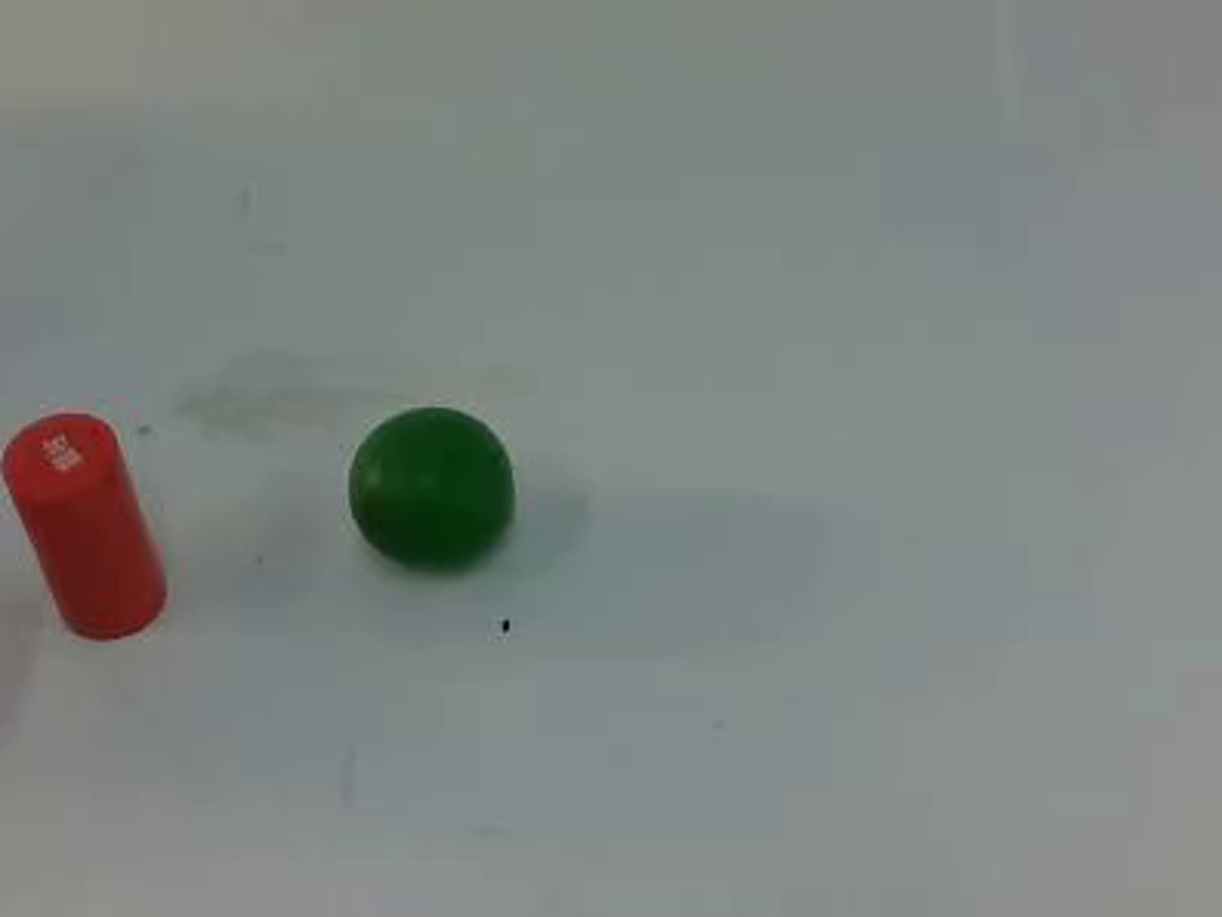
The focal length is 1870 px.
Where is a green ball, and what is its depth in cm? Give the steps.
Position in the image: (433, 470)
Opposite edges: (350, 489), (513, 489)
Apparent size = 513 − 350 = 163 px
Physical size ≈ 4.4 cm
Distance from the camera = focal length × physical size ÷ apparent size = 1870 × 4.4 ÷ 163 = 50.5 cm
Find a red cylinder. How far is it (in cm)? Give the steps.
Position in the image: (63, 464)
Opposite edges: (34, 544), (139, 508)
Apparent size = √((139 − 34)² + (544 − 508)²) = 111 px
Physical size ≈ 2.7 cm
Distance from the camera = focal length × physical size ÷ apparent size = 1870 × 2.7 ÷ 111 = 45.5 cm
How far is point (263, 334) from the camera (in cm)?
58.2
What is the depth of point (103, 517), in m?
0.47
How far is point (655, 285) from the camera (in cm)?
59.0
